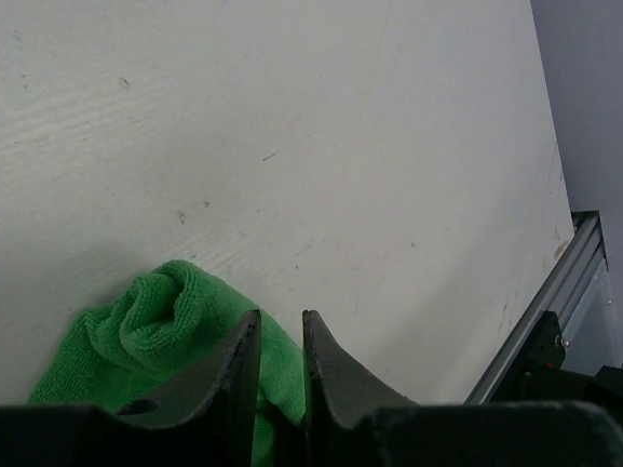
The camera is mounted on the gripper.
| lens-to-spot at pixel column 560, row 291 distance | 20.1 inches |
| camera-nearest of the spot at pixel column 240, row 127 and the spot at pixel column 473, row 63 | the spot at pixel column 240, row 127 |
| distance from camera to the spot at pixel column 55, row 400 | 6.4 inches |
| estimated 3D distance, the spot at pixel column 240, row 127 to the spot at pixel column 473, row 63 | 10.3 inches |
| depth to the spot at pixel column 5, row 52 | 6.3 inches |
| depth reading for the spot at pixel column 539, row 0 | 19.7 inches |
